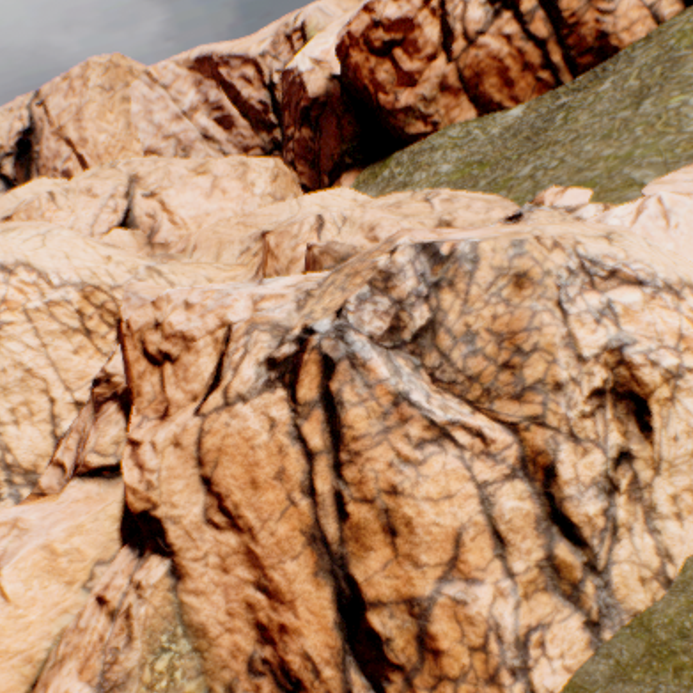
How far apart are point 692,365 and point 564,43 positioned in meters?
41.7

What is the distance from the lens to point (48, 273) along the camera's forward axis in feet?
88.1

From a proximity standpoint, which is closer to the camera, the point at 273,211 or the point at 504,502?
the point at 504,502

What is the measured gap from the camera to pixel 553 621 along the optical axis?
946 centimetres

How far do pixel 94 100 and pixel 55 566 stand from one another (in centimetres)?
7713

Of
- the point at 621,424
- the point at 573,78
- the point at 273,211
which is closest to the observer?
the point at 621,424

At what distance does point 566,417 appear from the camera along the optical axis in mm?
10075

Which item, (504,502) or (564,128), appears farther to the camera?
(564,128)

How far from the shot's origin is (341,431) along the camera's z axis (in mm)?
11024

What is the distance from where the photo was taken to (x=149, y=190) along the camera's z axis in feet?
147

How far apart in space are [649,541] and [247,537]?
8.11 m

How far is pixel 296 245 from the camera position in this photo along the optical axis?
90.8 ft

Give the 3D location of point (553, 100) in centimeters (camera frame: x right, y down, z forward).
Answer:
(1516, -1744, 4392)

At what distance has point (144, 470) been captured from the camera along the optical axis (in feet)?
43.6

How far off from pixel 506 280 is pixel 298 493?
19.6 feet

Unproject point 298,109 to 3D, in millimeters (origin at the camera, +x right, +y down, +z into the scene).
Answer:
(-4482, -22392, 59405)

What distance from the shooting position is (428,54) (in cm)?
4934

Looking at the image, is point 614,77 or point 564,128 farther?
point 614,77

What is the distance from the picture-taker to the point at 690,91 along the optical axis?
31776 mm

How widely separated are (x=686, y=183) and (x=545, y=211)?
7646 millimetres

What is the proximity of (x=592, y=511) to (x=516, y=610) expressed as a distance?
88.0 inches

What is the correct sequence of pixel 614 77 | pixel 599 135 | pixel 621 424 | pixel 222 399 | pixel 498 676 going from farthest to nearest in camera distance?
pixel 614 77 → pixel 599 135 → pixel 222 399 → pixel 621 424 → pixel 498 676

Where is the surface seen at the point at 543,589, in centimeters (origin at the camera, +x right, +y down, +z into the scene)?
(358, 442, 963)
